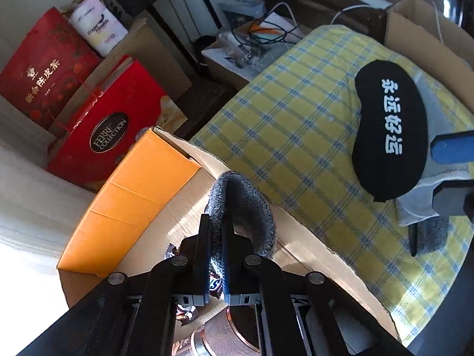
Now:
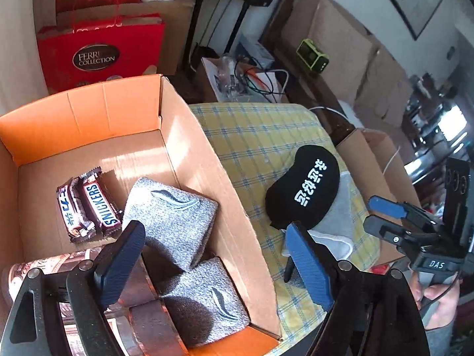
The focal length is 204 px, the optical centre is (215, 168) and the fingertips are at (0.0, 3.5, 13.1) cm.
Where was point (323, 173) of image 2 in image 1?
[398, 94]
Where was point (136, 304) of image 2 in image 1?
out of view
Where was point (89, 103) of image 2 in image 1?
[113, 201]
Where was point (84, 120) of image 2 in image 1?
[124, 214]
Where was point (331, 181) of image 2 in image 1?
[412, 98]
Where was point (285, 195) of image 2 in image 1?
[374, 155]
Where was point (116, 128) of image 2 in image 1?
[160, 197]
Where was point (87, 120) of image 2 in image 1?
[126, 212]
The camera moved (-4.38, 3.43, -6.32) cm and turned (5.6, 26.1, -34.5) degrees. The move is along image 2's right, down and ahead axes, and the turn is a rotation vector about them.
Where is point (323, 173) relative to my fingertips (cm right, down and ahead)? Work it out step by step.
In image 1: (398, 94)
Lens distortion: too large to triangulate
Depth: about 29.3 cm
Right of the camera: about 17.4 cm
Down from the camera: about 0.8 cm
From the fingertips = (right, down, depth) - fingertips = (17.4, 0.8, 29.3) - (0.0, 3.5, 13.1) = (17.4, -2.7, 16.2) cm
Between the fingers? no
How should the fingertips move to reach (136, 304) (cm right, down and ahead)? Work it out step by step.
In image 1: out of view, so can't triangulate
Depth: about 13.9 cm
Right of the camera: about -6.8 cm
Down from the camera: about 11.9 cm
From the fingertips = (right, down, depth) - fingertips = (-6.8, 11.9, 13.9) - (0.0, 3.5, 13.1) = (-6.8, 8.4, 0.8) cm
Between the fingers? no
